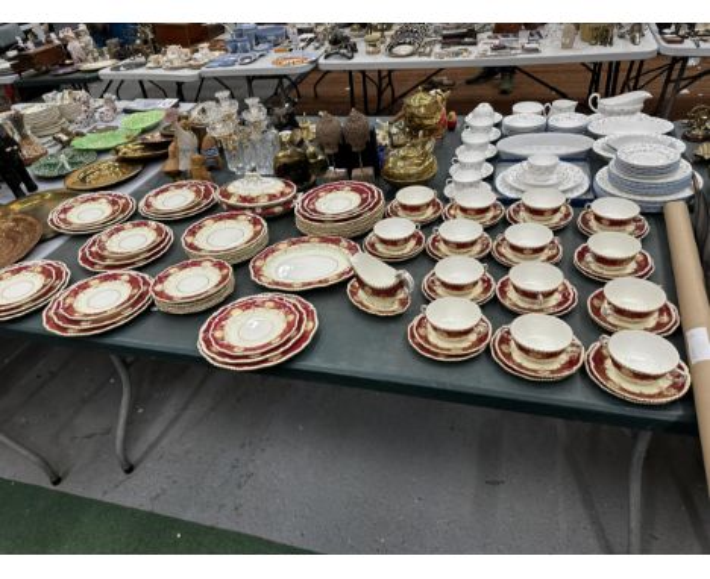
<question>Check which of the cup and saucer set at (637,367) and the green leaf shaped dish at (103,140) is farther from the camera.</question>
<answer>the green leaf shaped dish</answer>
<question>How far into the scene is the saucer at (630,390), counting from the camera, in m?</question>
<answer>1.181 metres</answer>
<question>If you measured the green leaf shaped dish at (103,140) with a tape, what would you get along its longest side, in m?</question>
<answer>0.221 metres</answer>
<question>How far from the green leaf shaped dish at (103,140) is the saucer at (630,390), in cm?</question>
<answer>188.5 centimetres</answer>
